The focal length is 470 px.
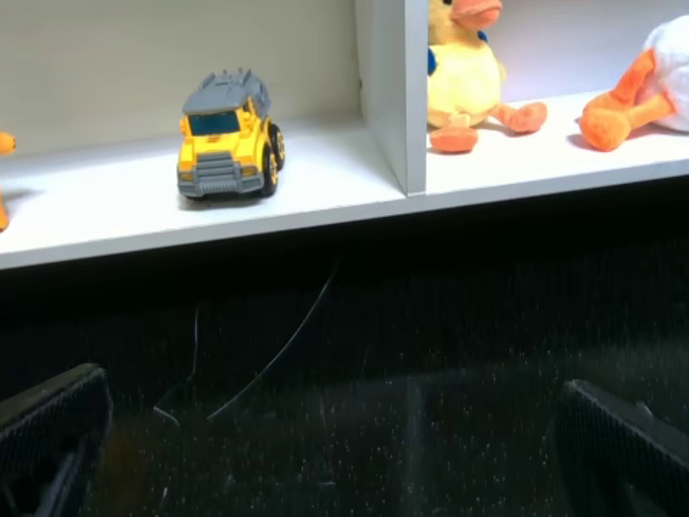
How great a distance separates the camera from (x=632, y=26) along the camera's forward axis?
40.6cm

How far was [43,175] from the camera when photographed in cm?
38.5

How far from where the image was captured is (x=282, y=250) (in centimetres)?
42.8

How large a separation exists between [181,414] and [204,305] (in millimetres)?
109

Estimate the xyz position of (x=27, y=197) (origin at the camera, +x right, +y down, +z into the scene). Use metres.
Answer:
(-0.251, -0.048, 0.347)

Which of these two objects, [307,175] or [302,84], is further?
[302,84]

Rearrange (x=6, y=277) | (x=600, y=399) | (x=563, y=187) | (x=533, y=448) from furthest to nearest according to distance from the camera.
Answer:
(x=6, y=277) → (x=563, y=187) → (x=533, y=448) → (x=600, y=399)

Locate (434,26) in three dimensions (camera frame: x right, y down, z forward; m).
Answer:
(0.064, -0.168, 0.343)

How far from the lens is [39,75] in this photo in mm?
399

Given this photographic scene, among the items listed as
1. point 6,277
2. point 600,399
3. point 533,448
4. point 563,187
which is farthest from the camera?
point 6,277

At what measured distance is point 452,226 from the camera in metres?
0.437

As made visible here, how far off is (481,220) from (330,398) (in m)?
0.239

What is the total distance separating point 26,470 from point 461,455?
0.221 metres

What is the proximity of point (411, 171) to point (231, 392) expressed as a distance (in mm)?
180

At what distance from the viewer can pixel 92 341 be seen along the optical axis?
1.129ft

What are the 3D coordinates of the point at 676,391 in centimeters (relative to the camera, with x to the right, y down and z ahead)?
(18.5, 7.4, 27.3)

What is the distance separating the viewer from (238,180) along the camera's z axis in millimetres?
283

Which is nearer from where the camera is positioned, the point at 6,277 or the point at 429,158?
the point at 429,158

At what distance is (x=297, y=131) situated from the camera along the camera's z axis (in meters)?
0.417

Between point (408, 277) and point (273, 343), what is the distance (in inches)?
4.84

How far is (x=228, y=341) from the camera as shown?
13.14 inches

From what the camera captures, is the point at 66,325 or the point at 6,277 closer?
the point at 66,325

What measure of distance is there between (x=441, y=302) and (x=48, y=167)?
1.192ft
